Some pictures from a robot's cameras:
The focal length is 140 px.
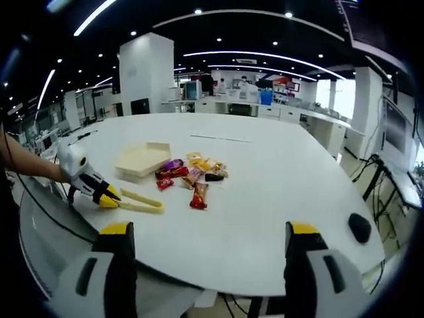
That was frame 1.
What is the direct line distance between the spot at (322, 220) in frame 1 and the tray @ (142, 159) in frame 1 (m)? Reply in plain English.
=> Roughly 0.57 metres.
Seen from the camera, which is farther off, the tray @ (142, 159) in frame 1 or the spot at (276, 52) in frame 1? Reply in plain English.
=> The spot at (276, 52) in frame 1 is farther.
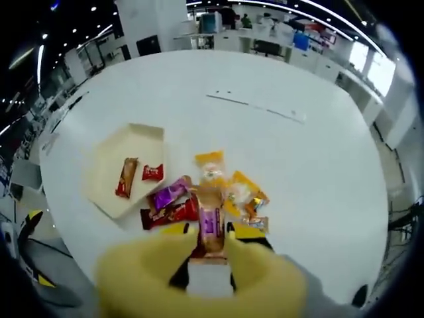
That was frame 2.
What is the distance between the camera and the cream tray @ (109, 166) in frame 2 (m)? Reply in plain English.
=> Approximately 0.26 metres.
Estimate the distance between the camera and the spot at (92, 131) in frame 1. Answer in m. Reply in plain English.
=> Maybe 0.93 metres.
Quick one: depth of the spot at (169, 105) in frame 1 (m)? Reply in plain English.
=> Somewhere near 3.18 metres.
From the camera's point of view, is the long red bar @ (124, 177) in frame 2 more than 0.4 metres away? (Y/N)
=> N
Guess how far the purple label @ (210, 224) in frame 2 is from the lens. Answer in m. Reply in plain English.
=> 0.10 metres or so.
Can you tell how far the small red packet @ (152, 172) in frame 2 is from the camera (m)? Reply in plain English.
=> About 0.23 metres.
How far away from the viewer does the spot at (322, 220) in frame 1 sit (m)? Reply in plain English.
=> I'd estimate 0.22 metres.
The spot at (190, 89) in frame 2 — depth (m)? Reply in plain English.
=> 0.40 metres.
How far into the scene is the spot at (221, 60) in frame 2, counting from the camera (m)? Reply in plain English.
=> The depth is 0.57 metres.
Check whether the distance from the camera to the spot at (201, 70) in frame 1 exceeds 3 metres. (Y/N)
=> Y
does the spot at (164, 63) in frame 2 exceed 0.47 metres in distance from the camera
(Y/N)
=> Y
